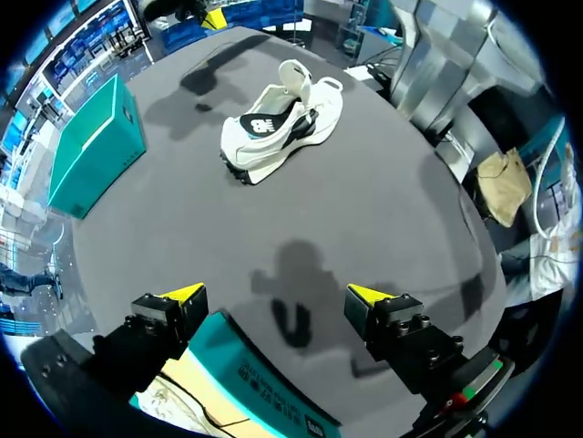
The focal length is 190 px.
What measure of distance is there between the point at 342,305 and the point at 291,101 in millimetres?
365

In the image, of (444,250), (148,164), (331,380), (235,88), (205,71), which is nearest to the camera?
(331,380)

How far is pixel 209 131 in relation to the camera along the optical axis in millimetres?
375

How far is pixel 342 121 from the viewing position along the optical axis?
0.384 meters

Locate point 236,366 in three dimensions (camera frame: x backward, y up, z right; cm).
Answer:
(-18.7, -18.9, -6.3)

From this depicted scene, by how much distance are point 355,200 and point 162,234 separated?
368mm

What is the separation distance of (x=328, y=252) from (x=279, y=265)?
0.273ft

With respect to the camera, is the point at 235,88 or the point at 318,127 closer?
the point at 318,127

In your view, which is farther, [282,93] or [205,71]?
[205,71]

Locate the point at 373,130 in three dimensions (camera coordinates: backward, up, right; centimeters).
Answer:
(-37.9, 20.1, 20.2)

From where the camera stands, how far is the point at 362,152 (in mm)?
362

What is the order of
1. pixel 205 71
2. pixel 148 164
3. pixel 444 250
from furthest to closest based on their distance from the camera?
pixel 205 71, pixel 148 164, pixel 444 250

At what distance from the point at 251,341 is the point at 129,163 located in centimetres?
47.9

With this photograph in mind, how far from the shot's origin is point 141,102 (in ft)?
1.398

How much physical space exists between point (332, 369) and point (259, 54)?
868 mm

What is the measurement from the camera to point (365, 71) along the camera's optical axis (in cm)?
77.2

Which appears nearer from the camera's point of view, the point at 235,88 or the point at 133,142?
the point at 133,142

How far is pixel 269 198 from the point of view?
0.334 meters

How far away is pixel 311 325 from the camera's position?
27.7cm

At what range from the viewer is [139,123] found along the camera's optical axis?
1.298 feet

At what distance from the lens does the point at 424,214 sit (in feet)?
1.074

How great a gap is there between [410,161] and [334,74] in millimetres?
335

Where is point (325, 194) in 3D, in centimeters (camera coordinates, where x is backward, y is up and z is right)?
(-33.6, 4.2, 7.1)
